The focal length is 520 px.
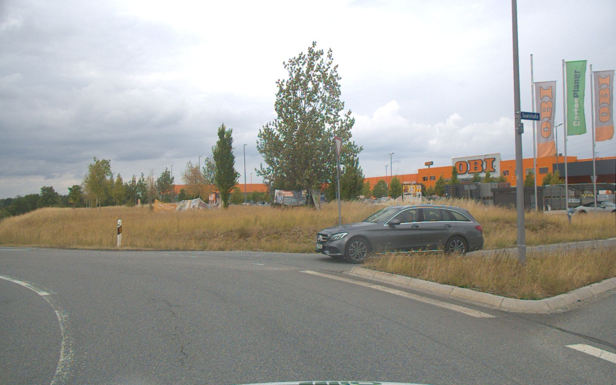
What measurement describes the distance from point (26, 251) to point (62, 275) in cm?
862

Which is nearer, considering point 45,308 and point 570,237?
point 45,308

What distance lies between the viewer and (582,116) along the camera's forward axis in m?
32.1

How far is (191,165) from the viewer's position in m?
67.5

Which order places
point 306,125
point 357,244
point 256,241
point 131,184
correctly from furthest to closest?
point 131,184, point 306,125, point 256,241, point 357,244

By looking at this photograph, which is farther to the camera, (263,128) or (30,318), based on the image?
(263,128)

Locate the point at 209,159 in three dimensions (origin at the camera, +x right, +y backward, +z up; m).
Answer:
(-9.36, -46.78, 2.59)

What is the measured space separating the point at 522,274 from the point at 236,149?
39.6 m

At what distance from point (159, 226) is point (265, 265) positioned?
1108 cm

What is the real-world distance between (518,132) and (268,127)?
25459 millimetres

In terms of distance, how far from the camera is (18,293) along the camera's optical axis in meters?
8.79

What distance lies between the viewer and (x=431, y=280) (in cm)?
916

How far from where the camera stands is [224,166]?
40.3 m

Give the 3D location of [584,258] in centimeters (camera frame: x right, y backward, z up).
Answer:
(575, -1100, -140)

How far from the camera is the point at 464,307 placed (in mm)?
7269

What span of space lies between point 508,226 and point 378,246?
12.2 metres

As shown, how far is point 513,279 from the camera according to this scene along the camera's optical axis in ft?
28.4

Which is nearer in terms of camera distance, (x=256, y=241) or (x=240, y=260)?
(x=240, y=260)

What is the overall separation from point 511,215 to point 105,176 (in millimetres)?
43295

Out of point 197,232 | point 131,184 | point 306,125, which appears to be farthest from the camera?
point 131,184

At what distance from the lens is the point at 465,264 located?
31.8 feet

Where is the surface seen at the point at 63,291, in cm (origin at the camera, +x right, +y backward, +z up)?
(-438, -909, -170)

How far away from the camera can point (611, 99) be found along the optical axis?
3335cm
